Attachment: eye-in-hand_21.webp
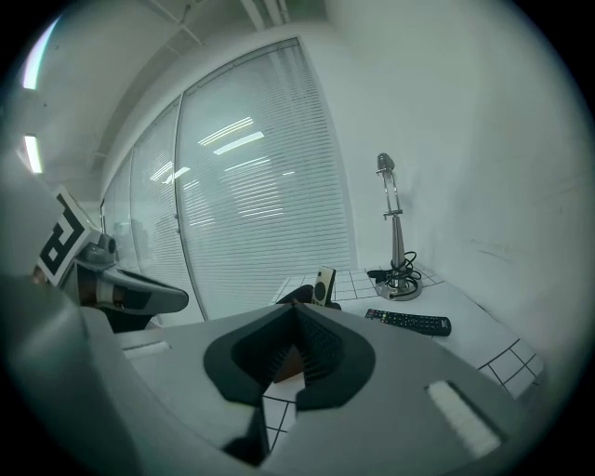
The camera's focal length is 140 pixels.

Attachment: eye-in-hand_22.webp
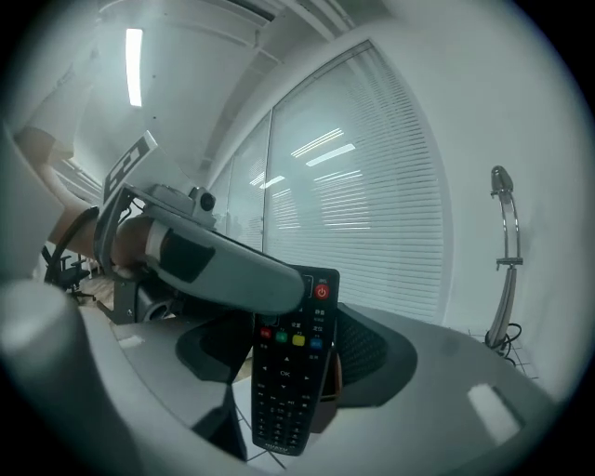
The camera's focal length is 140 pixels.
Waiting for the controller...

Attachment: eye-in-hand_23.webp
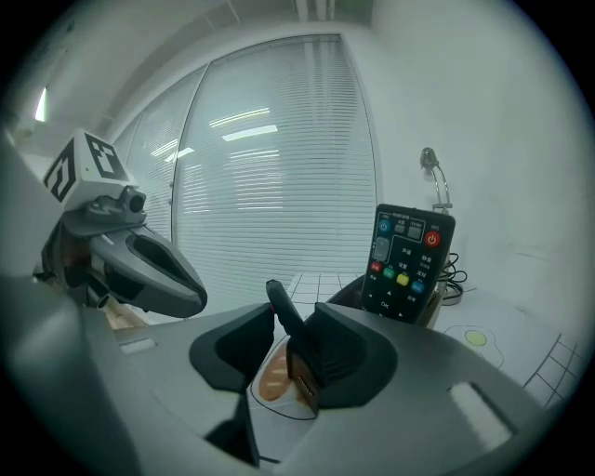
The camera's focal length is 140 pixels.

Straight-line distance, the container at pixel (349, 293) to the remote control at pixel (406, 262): 11cm.
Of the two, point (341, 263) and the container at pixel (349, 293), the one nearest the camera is the container at pixel (349, 293).
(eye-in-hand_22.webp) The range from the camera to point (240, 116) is 201cm.
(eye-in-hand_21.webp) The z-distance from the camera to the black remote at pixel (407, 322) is 23cm.
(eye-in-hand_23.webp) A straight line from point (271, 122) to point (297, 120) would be 13cm long.
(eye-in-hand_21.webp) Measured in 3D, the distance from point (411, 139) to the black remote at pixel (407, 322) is 63cm.
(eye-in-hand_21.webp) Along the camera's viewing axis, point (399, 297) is 33cm out.
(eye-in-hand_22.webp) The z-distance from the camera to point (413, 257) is 41cm.
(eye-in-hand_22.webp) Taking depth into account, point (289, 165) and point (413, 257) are 88cm apart.
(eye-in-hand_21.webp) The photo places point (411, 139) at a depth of 40cm.
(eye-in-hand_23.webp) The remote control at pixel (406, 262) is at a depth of 7cm.
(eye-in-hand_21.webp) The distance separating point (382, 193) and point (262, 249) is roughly 63cm.
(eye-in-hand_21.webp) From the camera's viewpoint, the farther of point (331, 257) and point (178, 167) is point (178, 167).
